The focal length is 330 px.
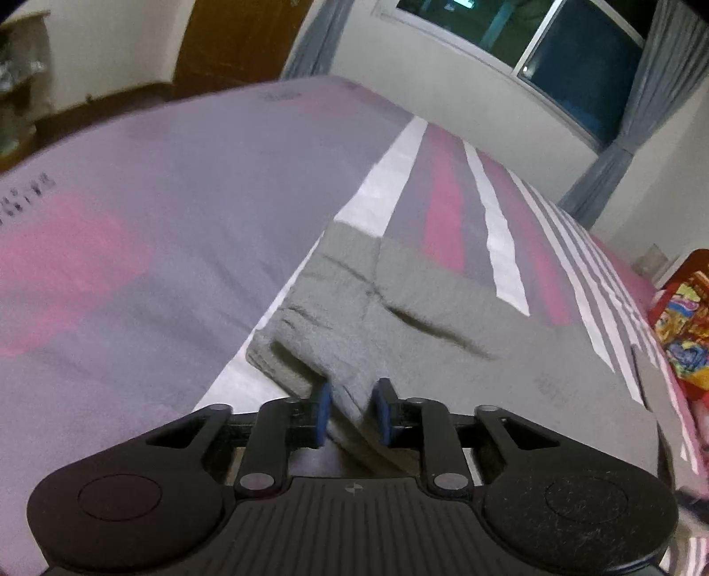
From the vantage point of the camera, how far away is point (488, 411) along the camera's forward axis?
95 mm

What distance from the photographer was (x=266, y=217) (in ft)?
0.889

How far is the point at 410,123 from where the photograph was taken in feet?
2.850

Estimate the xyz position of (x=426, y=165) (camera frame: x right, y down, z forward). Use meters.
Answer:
(0.137, -0.274, 0.595)

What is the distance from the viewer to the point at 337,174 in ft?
1.275

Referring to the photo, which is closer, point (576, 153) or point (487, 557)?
point (487, 557)

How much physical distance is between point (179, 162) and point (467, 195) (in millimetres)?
484

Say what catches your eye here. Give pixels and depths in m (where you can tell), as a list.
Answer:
- bed cover (154, 199): 0.225 m
- bright printed cushion (683, 336)

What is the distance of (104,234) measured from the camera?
0.182 m

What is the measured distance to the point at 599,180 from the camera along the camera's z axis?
1.516 m

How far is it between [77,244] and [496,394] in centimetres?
31.3

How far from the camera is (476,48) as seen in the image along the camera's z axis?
1.335m

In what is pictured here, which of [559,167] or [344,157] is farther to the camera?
[559,167]

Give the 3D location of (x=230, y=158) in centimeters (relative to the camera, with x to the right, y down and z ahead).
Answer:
(-13.3, -15.9, 31.5)

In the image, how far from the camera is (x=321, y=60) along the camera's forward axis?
141.3cm

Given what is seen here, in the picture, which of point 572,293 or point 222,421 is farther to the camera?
point 572,293

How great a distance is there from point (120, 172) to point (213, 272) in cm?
15.3

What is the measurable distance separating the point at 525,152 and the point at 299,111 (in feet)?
5.475
